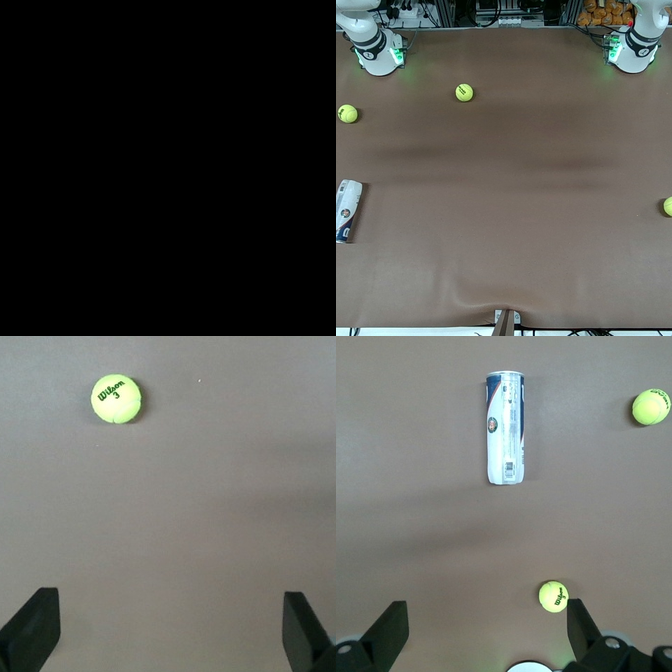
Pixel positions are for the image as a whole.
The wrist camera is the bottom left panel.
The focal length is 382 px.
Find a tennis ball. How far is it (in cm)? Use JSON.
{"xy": [116, 399], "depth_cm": 51.7}
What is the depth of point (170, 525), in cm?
60.4
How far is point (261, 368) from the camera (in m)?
0.568
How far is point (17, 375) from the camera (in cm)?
56.4
